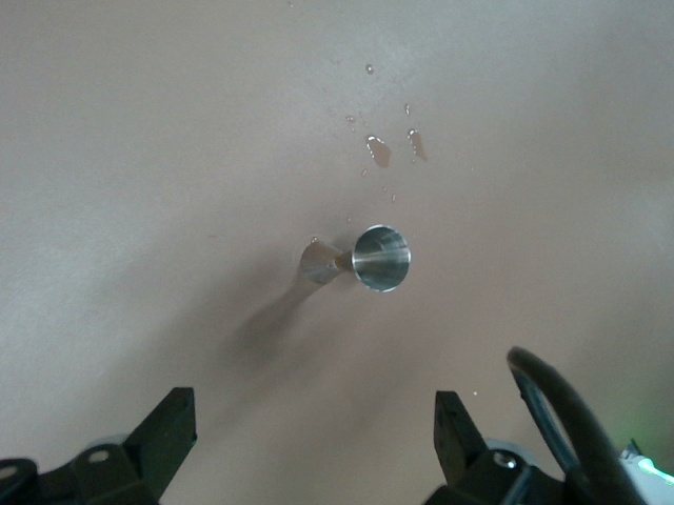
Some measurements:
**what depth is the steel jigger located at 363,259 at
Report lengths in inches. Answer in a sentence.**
In this image, the depth of the steel jigger located at 363,259 is roughly 12.2 in.

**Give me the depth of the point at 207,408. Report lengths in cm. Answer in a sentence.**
The depth of the point at 207,408 is 35.2 cm.

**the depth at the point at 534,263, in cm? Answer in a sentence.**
The camera sees the point at 534,263 at a depth of 52.3 cm.

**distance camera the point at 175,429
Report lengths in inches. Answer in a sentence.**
The camera is separated from the point at 175,429 by 5.3 in.

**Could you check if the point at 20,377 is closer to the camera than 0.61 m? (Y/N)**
Y

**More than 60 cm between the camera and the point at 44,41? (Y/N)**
N

